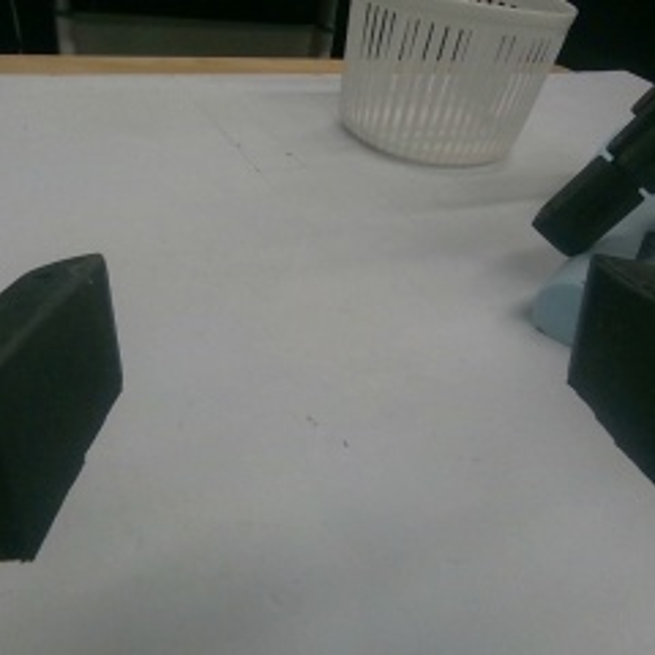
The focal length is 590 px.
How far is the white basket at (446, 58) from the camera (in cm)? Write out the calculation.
True span ≈ 12.1 cm
Opposite edges: (342, 81), (541, 81)
Span in the image = 541 - 342 = 199 px
Distance = focal length × true span / span in the image = 590 × 12.1 / 199 = 35.9 cm
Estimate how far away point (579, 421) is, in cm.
21.8
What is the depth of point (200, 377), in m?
0.202
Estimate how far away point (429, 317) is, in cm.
25.3
